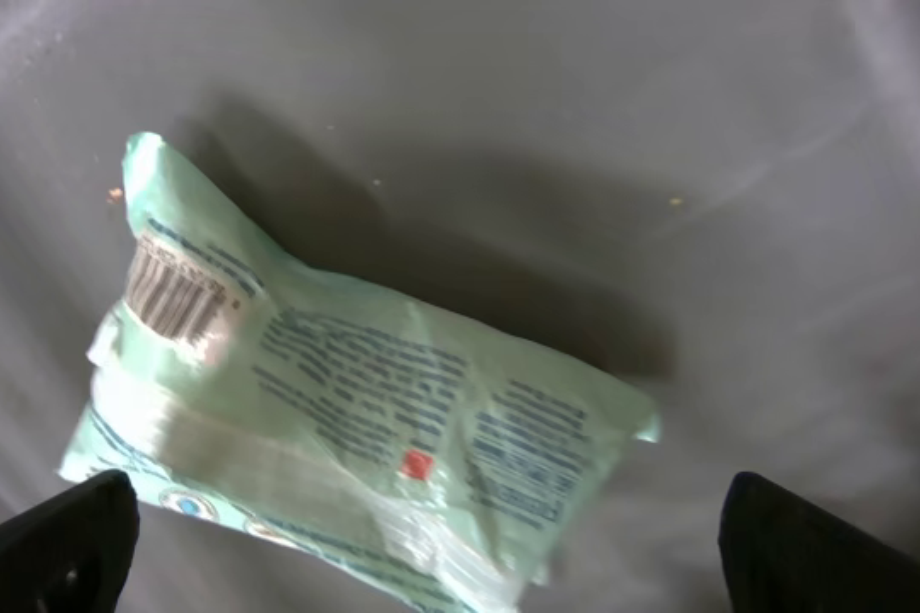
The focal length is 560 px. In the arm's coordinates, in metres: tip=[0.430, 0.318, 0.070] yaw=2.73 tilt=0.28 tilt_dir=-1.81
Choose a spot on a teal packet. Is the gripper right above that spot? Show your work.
Teal packet: at (319, 414)
Spot straight below the gripper: (420, 461)
Error right in the picture ≈ -0.021 m
Error up in the picture ≈ 0.008 m
Picture right, in the arm's axes = (cos(yaw), sin(yaw)) = (cos(2.73), sin(2.73)) = (-0.916, 0.400)
Picture up, in the arm's axes = (-sin(yaw), cos(yaw)) = (-0.400, -0.916)
Move = error right × picture right + error up × picture up = -0.021 × (-0.916, 0.400) + 0.008 × (-0.400, -0.916) = (0.016, -0.016) m
Goal = tip + move = (0.430, 0.318) + (0.016, -0.016) = (0.446, 0.302) m
Length of the move = √(0.016² + (-0.016)²) = 0.023 m
Lined up (within 0.02 m)? 0.023 ≥ 0.02, so no
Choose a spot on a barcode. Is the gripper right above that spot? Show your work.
Barcode: at (174, 297)
Spot straight below the gripper: (420, 461)
Error right in the picture ≈ -0.049 m
Error up in the picture ≈ 0.032 m
Picture right, in the arm's axes = (cos(yaw), sin(yaw)) = (cos(2.73), sin(2.73)) = (-0.916, 0.400)
Picture up, in the arm's axes = (-sin(yaw), cos(yaw)) = (-0.400, -0.916)
Move = error right × picture right + error up × picture up = -0.049 × (-0.916, 0.400) + 0.032 × (-0.400, -0.916) = (0.032, -0.049) m
Goal = tip + move = (0.430, 0.318) + (0.032, -0.049) = (0.462, 0.269) m
Length of the move = √(0.032² + (-0.049)²) = 0.059 m
Lined up (within 0.02 m)? 0.059 ≥ 0.02, so no
